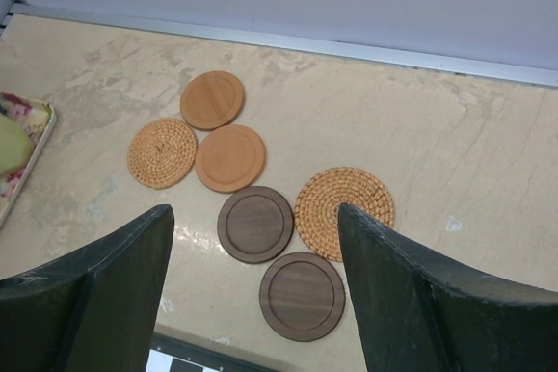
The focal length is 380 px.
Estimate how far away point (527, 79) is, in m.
0.43
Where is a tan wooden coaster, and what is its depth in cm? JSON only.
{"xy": [214, 97], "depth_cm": 50.9}
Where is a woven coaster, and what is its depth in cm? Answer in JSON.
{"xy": [338, 185], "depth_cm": 43.0}
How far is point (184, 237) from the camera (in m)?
0.46
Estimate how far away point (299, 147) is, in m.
0.46
